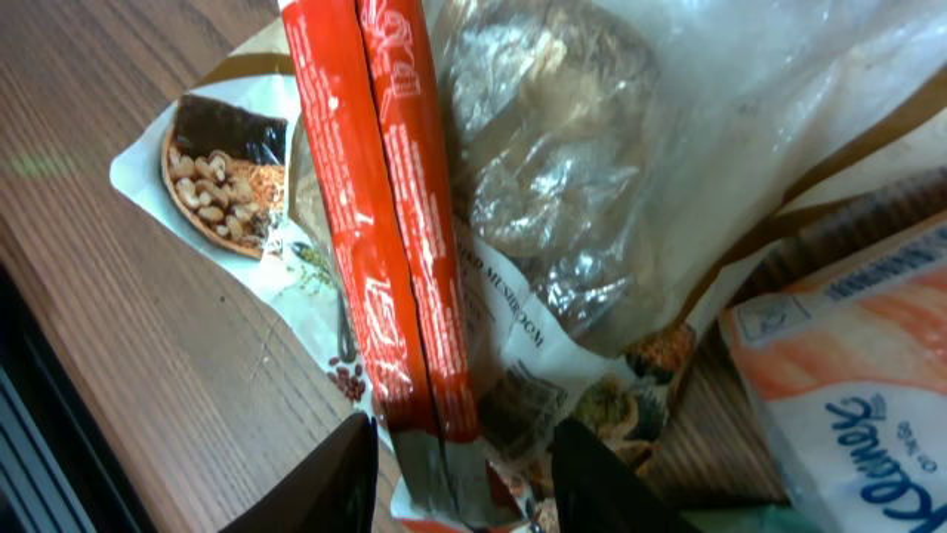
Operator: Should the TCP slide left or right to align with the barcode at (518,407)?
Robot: Right, that's it.
